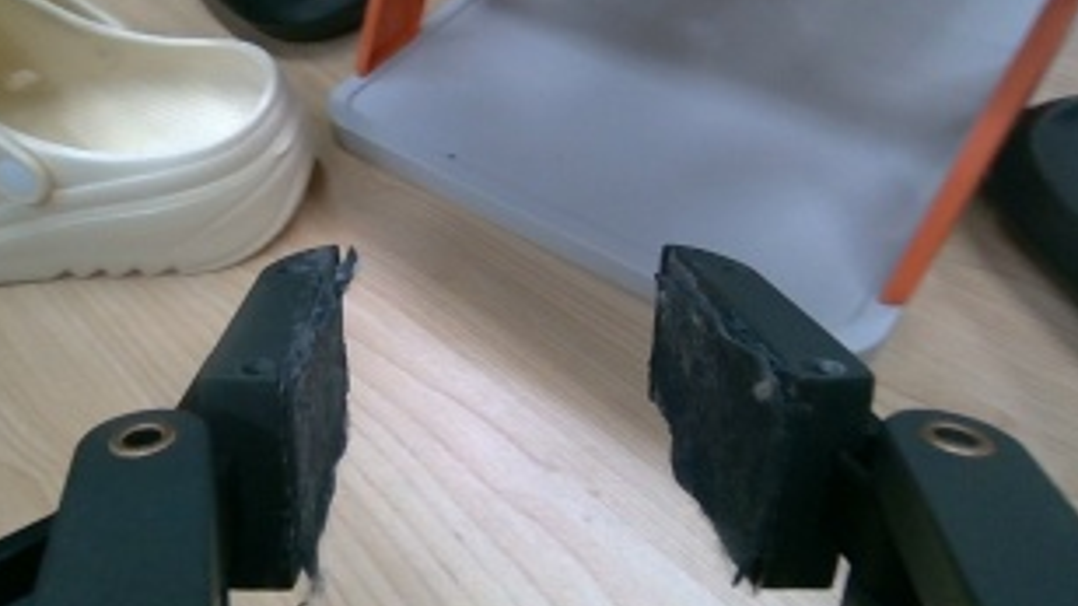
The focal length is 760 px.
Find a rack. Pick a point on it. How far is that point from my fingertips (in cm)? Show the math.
Where the fingertips would meet: pixel (499, 310), depth: about 11.2 cm
Rack: pixel (750, 71), depth: about 31.2 cm
Ahead = object depth - fingertip depth = 31.2 - 11.2 = 20.0 cm
Right of the fingertips: about 11.9 cm
Down from the fingertips: about -8.6 cm
Total distance = sqrt(ahead^2 + right^2 + down^2) = sqrt(20.0^2 + 11.9^2 + (-8.6)^2) = 24.8 cm
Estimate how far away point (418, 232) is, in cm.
29.8
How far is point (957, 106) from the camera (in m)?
0.28
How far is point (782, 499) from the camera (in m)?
0.07
